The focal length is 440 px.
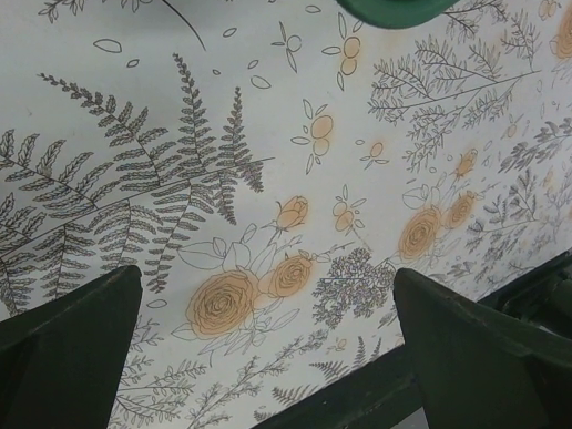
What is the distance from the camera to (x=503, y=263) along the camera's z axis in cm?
40.1

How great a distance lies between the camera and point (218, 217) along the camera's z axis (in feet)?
0.630

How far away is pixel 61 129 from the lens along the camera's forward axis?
0.139 m

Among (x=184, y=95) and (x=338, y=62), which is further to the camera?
(x=338, y=62)

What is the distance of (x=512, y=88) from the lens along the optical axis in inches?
11.15

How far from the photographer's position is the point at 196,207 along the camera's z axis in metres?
0.183

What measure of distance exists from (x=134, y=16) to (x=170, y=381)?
6.72 inches

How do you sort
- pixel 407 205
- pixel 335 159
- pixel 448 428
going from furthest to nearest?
pixel 407 205, pixel 335 159, pixel 448 428

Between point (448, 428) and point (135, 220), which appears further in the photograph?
point (135, 220)

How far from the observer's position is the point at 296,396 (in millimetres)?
296

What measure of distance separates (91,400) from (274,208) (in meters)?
0.121

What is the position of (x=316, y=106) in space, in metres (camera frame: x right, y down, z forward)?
(0.014, -0.048, 0.197)

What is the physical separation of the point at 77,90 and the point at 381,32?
5.28 inches

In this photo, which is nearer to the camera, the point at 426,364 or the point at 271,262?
the point at 426,364

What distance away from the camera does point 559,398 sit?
66 millimetres

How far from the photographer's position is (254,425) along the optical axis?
282mm

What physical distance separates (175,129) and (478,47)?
0.179m

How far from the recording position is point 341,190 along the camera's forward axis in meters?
0.231

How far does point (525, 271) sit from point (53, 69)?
0.456 m

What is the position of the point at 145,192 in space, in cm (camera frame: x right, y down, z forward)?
(-5.4, -0.9, 16.6)

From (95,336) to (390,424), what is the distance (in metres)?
0.383

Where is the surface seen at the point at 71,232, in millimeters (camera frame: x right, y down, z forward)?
(-79, 6, 156)

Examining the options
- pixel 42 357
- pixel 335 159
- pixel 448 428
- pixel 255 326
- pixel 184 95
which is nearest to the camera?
pixel 42 357
